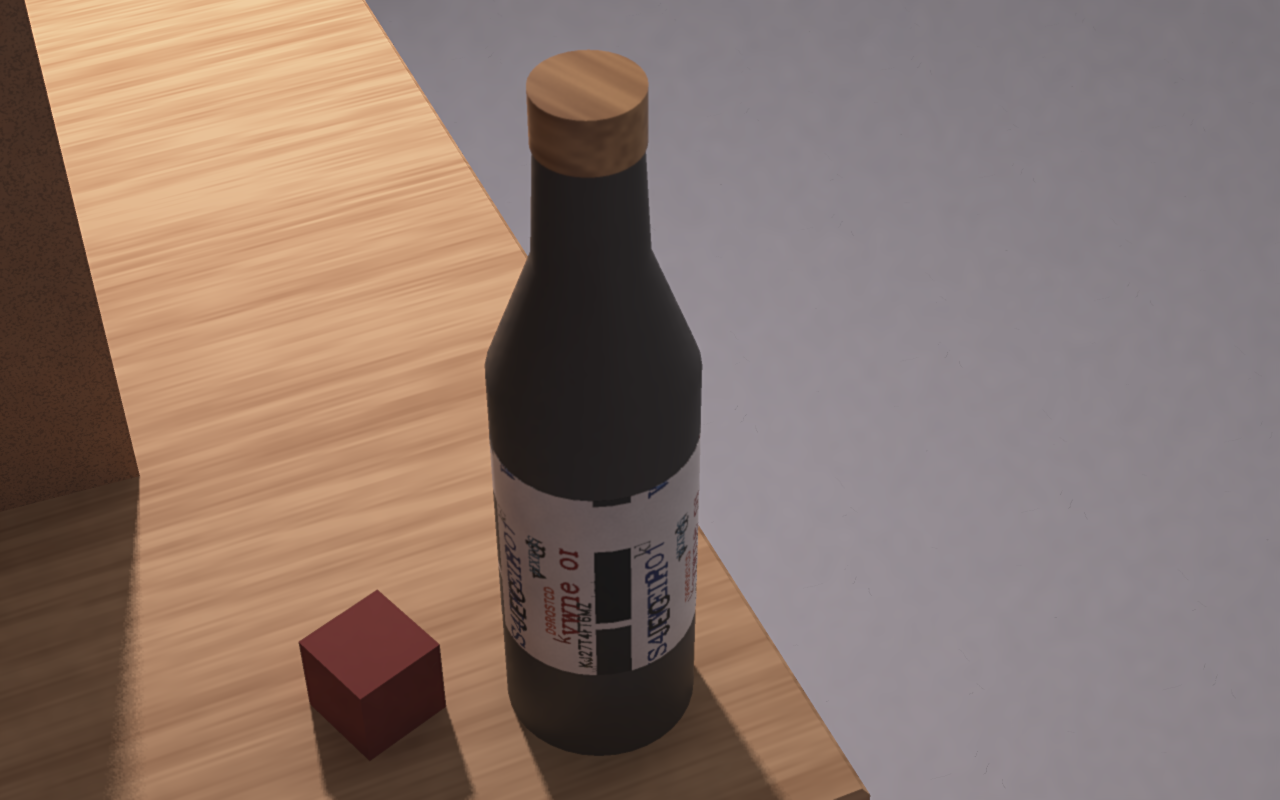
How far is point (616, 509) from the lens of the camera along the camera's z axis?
56.2 cm

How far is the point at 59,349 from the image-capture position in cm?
67.7

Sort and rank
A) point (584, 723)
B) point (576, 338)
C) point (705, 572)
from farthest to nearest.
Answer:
point (705, 572) > point (584, 723) > point (576, 338)

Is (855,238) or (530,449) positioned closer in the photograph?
(530,449)

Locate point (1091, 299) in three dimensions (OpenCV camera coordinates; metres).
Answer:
(0.388, -0.086, 1.761)

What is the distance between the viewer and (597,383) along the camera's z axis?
53.6cm

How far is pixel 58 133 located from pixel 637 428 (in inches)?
16.91

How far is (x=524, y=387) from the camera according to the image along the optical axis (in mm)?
544

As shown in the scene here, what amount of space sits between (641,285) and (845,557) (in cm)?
103.7

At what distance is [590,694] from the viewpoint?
61.7cm

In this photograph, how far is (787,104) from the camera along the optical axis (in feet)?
6.460

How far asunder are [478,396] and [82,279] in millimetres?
157

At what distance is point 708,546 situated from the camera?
0.702m

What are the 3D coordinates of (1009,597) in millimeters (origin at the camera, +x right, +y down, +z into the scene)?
(274, 146, 1518)

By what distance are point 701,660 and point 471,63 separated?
1.428 m

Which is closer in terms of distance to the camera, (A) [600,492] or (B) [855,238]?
(A) [600,492]

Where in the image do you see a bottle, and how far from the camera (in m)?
[594, 430], 0.542 m

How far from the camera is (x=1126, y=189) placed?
1.873 m
